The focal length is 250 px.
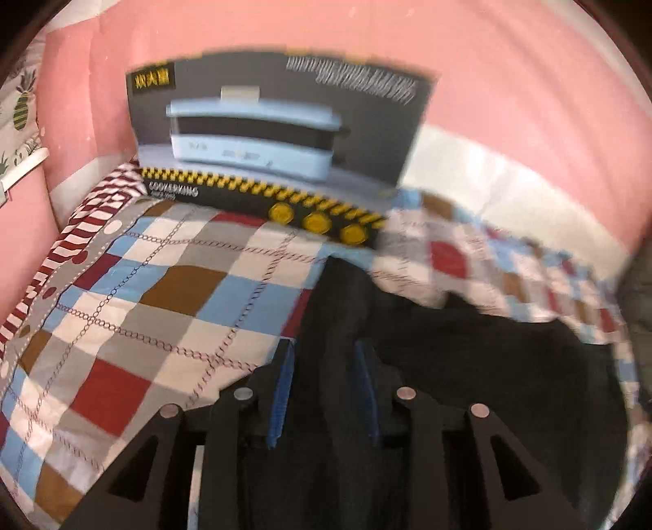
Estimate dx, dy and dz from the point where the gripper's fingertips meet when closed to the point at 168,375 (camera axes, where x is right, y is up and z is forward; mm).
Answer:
(-139, -51, 54)

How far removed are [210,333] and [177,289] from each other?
0.069 metres

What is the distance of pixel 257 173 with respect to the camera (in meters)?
0.303

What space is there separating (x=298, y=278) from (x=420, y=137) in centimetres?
36.3

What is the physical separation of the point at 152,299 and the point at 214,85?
25.8cm

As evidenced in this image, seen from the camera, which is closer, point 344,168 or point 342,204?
point 344,168

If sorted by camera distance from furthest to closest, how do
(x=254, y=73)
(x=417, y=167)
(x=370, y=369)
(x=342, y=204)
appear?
(x=417, y=167) > (x=342, y=204) > (x=254, y=73) > (x=370, y=369)

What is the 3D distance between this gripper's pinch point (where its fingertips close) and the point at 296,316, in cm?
13.3

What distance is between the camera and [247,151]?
28.0 centimetres

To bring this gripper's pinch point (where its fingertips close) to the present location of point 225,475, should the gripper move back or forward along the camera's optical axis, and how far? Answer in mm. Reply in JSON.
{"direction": "back", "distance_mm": 87}

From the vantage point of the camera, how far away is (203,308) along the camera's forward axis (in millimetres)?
239

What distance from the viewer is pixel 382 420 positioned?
0.068 metres

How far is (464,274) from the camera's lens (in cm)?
33.3

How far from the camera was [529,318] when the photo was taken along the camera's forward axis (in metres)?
0.307

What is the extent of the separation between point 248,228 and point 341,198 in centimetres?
12.7

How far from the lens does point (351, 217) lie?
1.056 ft

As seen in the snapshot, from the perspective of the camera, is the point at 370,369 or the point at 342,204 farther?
the point at 342,204

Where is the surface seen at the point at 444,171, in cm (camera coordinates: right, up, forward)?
(24.8, 22.0, 42.9)

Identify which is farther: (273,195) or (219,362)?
(273,195)

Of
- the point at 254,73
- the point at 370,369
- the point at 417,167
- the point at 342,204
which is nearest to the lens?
the point at 370,369

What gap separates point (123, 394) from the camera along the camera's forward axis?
15.5 centimetres

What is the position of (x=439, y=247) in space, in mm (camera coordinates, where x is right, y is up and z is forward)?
(182, 50, 360)

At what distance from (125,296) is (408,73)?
37.7 cm

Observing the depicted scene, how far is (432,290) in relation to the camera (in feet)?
1.006

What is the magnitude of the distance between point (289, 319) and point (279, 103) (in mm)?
237

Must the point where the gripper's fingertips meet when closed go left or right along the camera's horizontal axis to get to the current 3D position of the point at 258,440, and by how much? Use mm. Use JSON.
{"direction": "left", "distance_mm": 19}

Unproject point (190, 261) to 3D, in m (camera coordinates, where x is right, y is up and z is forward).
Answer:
(-0.159, 0.022, 0.271)
